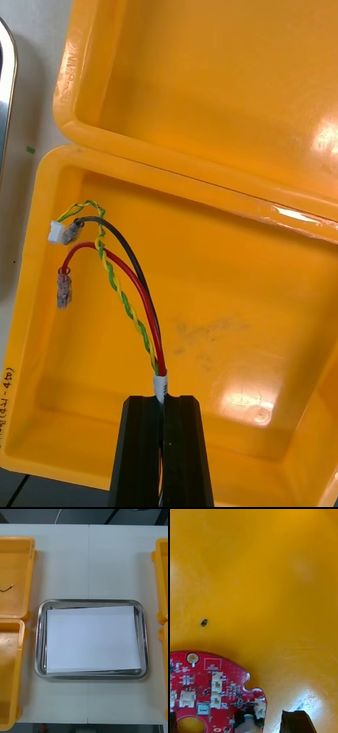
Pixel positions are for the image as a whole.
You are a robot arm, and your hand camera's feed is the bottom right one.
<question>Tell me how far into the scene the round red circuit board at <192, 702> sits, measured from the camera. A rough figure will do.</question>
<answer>13 centimetres from the camera.</answer>
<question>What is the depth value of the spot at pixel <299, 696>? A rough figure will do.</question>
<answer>About 16 centimetres.</answer>
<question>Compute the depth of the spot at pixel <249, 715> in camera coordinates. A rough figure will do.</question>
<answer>Roughly 14 centimetres from the viewpoint.</answer>
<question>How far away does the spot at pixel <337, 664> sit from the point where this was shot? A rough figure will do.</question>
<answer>The camera is 16 centimetres from the spot at pixel <337, 664>.</answer>
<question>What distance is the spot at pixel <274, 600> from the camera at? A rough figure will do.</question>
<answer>The camera is 14 centimetres from the spot at pixel <274, 600>.</answer>
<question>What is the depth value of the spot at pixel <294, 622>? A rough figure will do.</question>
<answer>Roughly 15 centimetres from the viewpoint.</answer>
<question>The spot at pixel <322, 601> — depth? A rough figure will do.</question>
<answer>Roughly 15 centimetres.</answer>
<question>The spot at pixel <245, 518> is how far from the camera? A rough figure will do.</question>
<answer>That's 13 centimetres.</answer>
